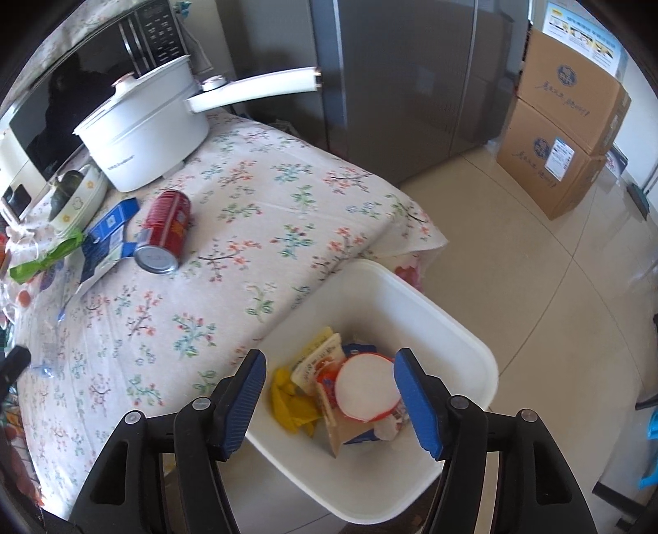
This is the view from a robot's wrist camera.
Has the can seen at column 166, row 234 got more than 130 millimeters of space between it and the camera? yes
whats closer to the camera the white cup seen at column 367, row 388 or the white bin seen at column 452, row 328 the white bin
Check which of the fridge seen at column 411, row 82 and the point at column 478, row 201 is farther from the camera. the point at column 478, row 201
